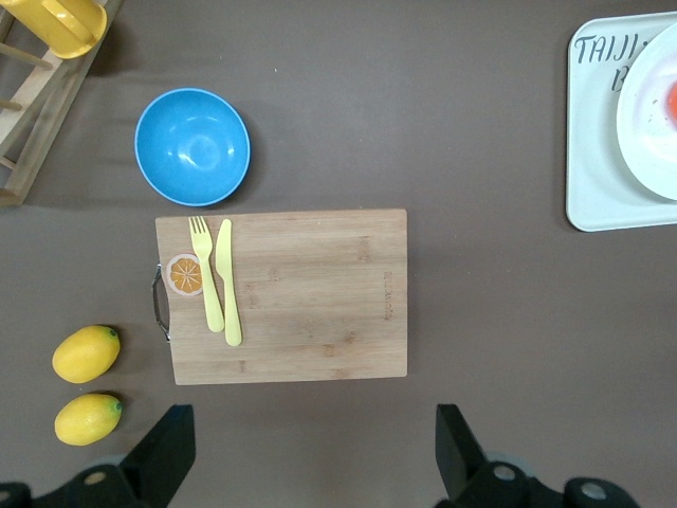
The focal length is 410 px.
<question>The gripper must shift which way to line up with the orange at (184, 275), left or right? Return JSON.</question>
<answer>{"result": "left"}</answer>
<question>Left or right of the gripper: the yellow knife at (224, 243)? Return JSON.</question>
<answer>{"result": "left"}</answer>
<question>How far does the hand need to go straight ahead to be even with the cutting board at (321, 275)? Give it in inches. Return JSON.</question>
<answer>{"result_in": 15.3}</answer>
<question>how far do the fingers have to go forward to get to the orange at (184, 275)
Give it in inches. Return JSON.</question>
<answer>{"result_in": 15.0}</answer>
